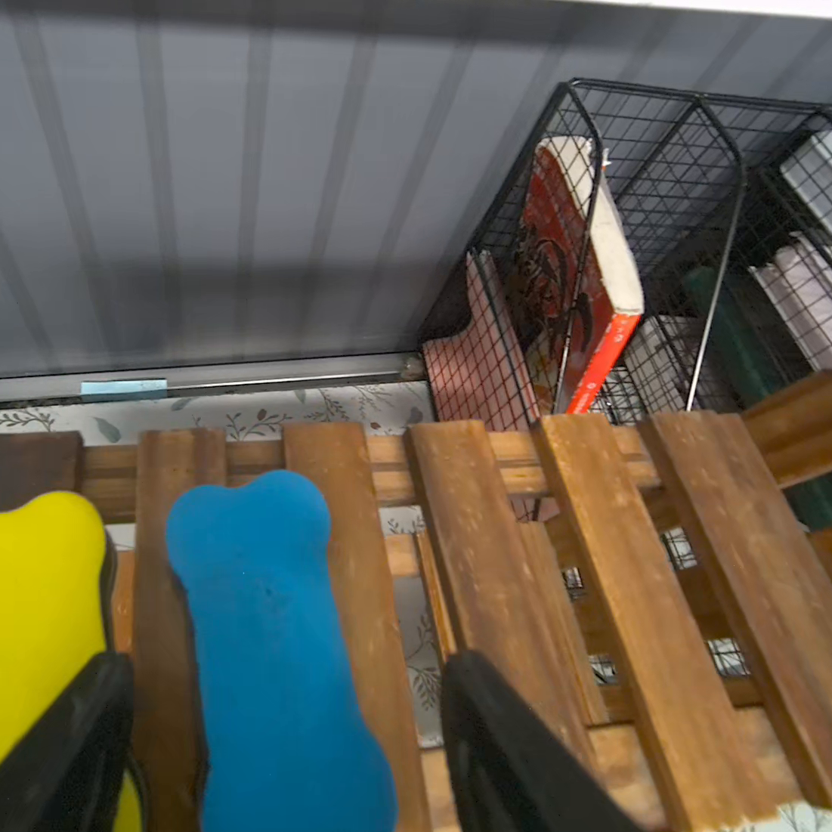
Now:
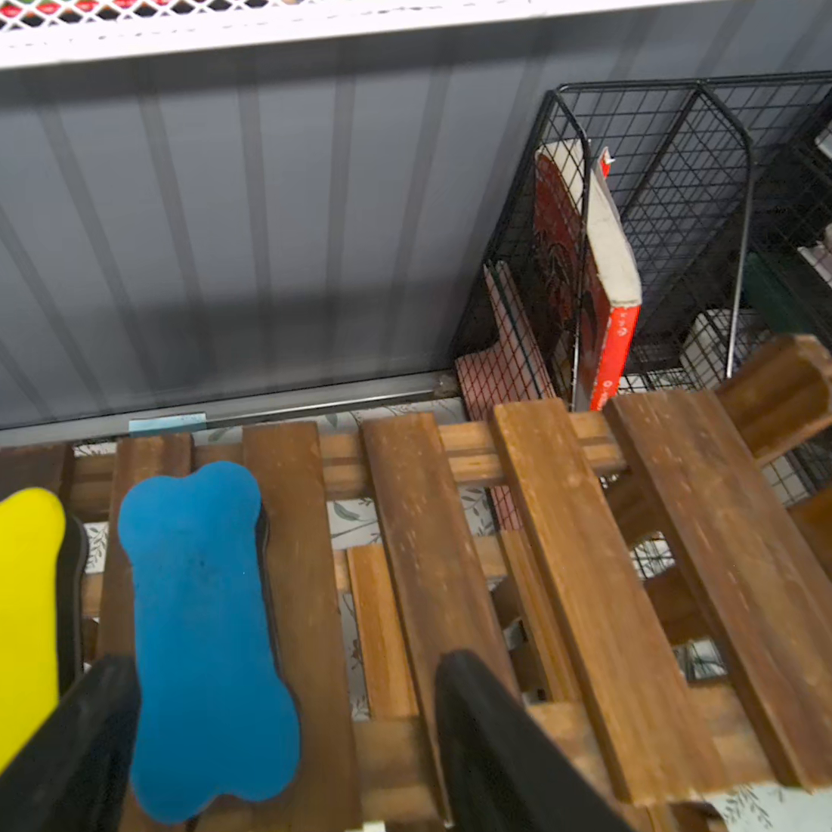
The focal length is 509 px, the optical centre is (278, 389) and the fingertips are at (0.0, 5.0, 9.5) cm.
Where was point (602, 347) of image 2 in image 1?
[595, 350]
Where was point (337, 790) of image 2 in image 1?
out of view
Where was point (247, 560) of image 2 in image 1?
[320, 587]
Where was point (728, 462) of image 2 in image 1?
[756, 487]
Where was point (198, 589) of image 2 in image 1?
[267, 622]
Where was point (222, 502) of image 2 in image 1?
[286, 520]
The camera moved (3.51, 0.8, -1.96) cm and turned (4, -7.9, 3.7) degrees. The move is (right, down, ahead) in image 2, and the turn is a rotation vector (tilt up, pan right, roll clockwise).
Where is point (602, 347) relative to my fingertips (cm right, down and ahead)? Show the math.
In image 1: (595, 350)
Lens distortion: small
Corrected for the turn = (595, 350) rotated by (-4, 7.9, -3.7) degrees = (698, 359)
Disparity in x = 698 - 602 = 96 px
Pixels from centre = 698 - 278 = 420 px
Depth = (focal length × move right - pixels from centre × move ahead) / disparity = (509 × 3.51 - 420 × (-1.96)) / 96 = (1786.59 - (-823.2)) / 96 = 2609.79 / 96 = 27.2 cm
Right of the camera ≈ 17.4 cm
Down from the camera ≈ -2.1 cm
From the fingertips = (right, down, depth) - fingertips = (17.4, -2.1, 27.2) - (0.0, 5.0, 9.5) = (17.4, -7.1, 17.7) cm
Between the fingers? no
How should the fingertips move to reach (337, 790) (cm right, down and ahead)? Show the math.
In image 1: out of view, so can't triangulate
Depth ≈ 11.8 cm
Right of the camera ≈ 1.4 cm
Down from the camera ≈ 8.7 cm
From the fingertips = (right, down, depth) - fingertips = (1.4, 8.7, 11.8) - (0.0, 5.0, 9.5) = (1.4, 3.7, 2.3) cm
Between the fingers? no
